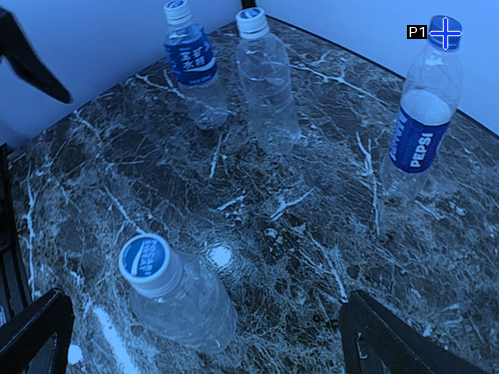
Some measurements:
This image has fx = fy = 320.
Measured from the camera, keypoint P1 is 19.8 cm away.
